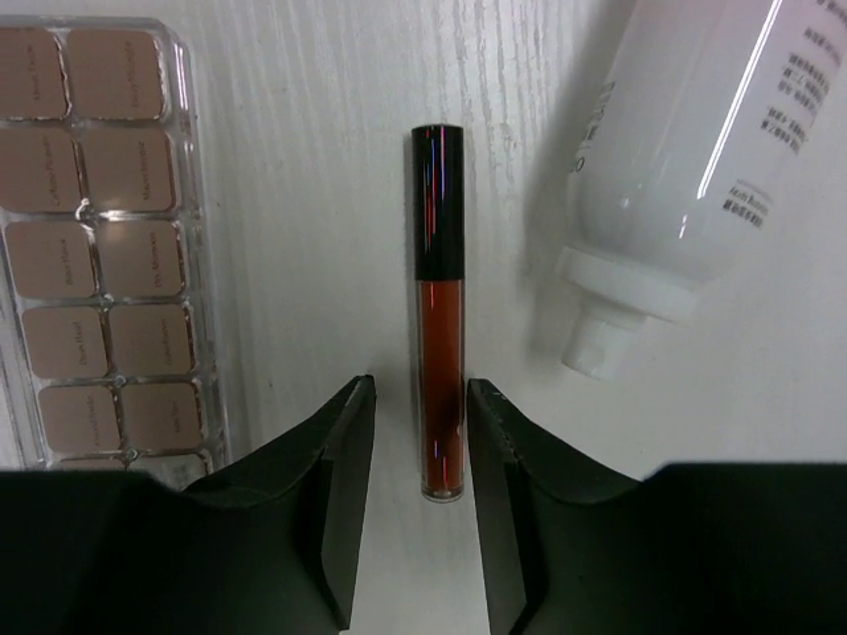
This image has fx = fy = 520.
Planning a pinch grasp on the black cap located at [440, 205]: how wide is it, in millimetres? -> It measures about 13 mm.
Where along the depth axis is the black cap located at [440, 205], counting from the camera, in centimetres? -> Roughly 13.1 cm.
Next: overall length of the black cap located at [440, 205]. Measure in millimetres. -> My estimate is 38 mm.
